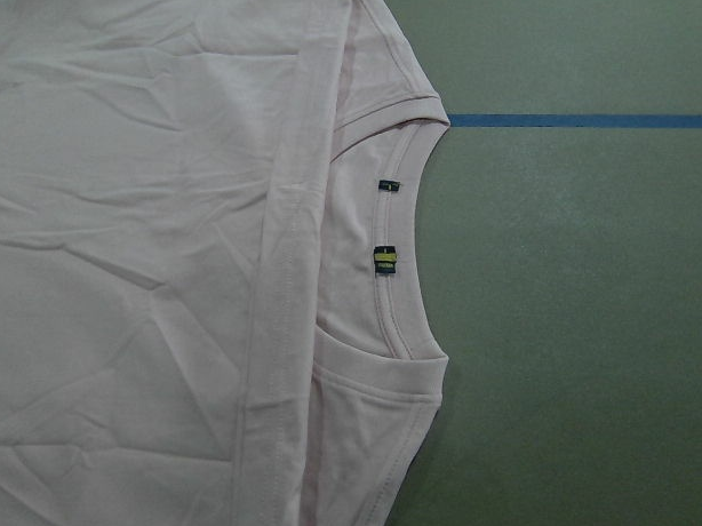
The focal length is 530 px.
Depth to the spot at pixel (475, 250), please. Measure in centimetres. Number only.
29.1
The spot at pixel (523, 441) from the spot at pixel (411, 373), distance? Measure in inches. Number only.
2.4
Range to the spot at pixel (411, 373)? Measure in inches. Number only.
10.3
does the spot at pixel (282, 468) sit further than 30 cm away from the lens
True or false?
false
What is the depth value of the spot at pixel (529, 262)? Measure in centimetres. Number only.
28.5
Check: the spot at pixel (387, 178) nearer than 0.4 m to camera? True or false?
true
